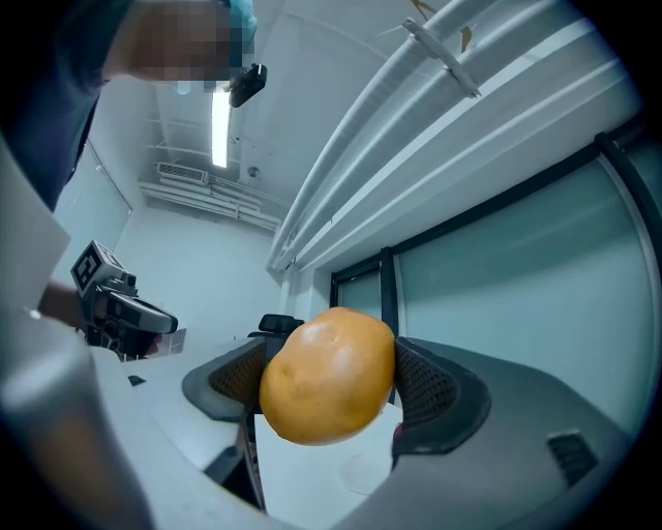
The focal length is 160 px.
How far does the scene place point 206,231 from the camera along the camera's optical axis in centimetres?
241.2

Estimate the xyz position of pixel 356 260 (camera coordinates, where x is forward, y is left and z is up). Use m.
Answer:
(1.695, -0.274, 0.022)

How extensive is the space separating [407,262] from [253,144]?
2497mm

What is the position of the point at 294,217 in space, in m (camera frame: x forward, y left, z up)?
(1.400, 0.344, 0.413)

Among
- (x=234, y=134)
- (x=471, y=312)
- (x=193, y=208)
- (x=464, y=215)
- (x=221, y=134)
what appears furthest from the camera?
(x=193, y=208)

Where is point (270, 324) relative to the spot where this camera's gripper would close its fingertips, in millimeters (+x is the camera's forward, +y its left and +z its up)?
(1310, 589, -557)

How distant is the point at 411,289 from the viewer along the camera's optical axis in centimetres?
115.1

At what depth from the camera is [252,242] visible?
281.6 cm

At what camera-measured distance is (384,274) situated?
130.4cm

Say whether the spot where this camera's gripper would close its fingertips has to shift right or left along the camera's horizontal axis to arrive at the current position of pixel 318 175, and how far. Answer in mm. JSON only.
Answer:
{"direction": "left", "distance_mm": 81}

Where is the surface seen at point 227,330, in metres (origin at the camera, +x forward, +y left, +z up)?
(2.177, 1.718, -1.128)

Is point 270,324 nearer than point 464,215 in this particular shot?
No

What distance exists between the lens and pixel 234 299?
237.9 cm

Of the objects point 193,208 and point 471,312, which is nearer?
point 471,312

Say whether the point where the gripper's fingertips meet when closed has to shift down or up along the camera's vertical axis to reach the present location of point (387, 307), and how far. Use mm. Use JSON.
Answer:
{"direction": "down", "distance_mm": 313}

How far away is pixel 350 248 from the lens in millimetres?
1459

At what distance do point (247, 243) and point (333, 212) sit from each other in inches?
85.96

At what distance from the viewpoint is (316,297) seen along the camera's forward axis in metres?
1.969

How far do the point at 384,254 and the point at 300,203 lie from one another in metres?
0.850

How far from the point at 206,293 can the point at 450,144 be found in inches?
132.81

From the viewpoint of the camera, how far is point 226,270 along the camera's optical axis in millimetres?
2437

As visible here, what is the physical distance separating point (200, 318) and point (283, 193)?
2608 mm

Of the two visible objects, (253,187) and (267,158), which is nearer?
(267,158)

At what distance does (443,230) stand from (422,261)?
28.3 centimetres

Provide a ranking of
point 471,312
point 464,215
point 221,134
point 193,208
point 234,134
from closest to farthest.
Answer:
point 471,312, point 464,215, point 221,134, point 234,134, point 193,208

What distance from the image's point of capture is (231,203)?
2323 millimetres

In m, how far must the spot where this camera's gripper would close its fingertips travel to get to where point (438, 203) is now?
1.037
